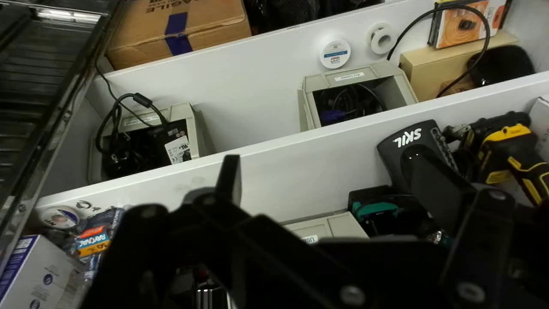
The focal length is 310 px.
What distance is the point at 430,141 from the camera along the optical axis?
47.1 cm

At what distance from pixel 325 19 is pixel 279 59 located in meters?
0.128

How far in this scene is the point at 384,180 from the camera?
568 mm

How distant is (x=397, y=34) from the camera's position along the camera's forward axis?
2.378 ft

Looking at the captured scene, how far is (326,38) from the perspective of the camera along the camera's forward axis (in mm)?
699

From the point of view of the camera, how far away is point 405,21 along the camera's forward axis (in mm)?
708

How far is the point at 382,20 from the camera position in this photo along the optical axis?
0.699m

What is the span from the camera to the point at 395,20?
2.307 feet

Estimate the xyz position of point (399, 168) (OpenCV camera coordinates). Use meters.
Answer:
(0.191, 0.020, 0.490)

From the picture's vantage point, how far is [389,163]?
499 millimetres

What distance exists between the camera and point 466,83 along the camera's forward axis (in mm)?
736

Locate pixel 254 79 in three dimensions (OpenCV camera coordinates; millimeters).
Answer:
(-50, -177, 731)

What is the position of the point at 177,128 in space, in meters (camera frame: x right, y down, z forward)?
(-0.213, -0.058, 0.682)
